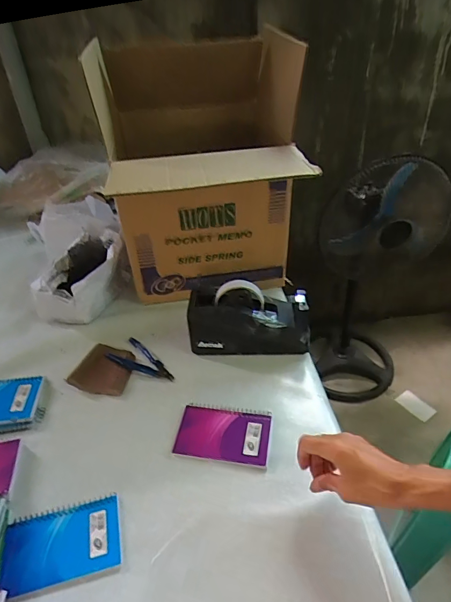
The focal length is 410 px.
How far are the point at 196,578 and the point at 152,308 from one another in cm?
48.2

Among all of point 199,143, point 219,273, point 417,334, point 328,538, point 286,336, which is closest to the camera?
point 328,538

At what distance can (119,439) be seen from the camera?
0.581m

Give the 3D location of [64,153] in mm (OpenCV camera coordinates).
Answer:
(-531, -484, 1338)

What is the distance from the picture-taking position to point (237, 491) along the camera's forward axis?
51.1 centimetres

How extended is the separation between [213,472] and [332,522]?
6.14 inches

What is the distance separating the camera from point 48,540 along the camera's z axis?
0.474m

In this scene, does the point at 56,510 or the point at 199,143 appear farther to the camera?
the point at 199,143

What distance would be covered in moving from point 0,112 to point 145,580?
1486 millimetres

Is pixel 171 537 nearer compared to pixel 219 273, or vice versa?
pixel 171 537

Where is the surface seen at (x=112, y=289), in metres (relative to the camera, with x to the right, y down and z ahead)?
(-0.229, -0.022, 0.823)

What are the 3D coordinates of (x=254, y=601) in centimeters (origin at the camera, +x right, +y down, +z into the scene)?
(3.0, 31.4, 42.4)

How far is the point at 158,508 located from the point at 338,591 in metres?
0.220

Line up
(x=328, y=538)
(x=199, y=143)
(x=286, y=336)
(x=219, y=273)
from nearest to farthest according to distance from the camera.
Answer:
(x=328, y=538) < (x=286, y=336) < (x=219, y=273) < (x=199, y=143)

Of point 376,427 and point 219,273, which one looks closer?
point 219,273

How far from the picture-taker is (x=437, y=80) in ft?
5.366

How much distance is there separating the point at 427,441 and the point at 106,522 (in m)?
1.463

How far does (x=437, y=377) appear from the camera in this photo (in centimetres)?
176.6

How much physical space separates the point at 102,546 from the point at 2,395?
0.976 feet

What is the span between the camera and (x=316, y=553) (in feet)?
1.486

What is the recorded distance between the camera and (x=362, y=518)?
0.470 metres

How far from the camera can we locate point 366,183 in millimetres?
1311

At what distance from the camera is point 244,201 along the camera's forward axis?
709mm
